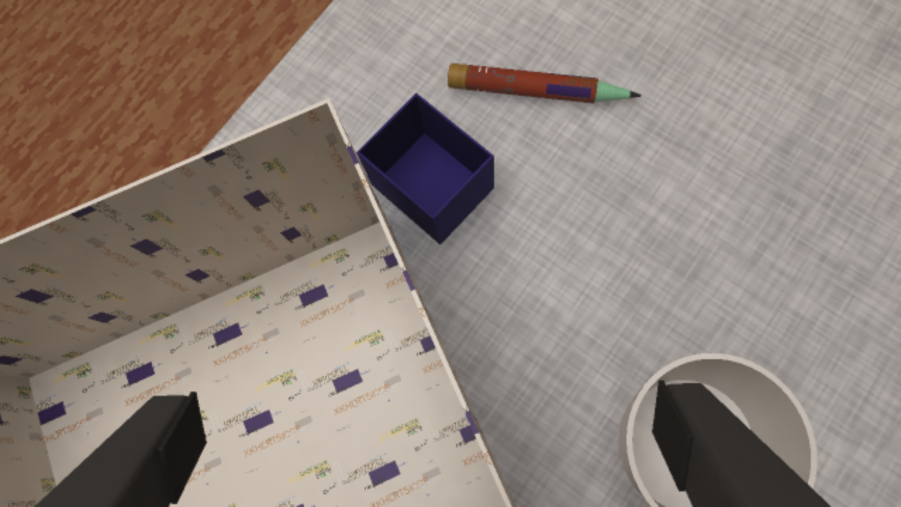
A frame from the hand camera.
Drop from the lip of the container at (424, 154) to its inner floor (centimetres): 5.3 centimeters
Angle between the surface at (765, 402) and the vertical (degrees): 6 degrees
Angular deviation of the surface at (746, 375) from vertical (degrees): 6 degrees
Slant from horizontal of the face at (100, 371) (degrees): 0 degrees
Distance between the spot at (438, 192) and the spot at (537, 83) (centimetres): 10.1 centimeters
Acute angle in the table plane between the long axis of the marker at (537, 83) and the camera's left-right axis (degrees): 9 degrees
